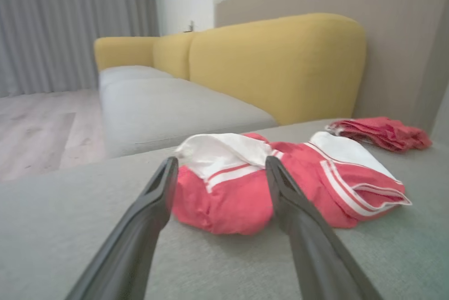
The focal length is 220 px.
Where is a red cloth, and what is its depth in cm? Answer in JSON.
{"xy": [381, 131], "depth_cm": 40.0}
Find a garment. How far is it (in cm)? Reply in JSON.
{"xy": [222, 202], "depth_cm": 20.9}
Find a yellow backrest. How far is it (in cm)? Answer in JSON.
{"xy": [172, 44], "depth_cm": 182.9}
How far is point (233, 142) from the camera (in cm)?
25.3
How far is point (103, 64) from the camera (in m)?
2.436
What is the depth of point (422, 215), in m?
0.263
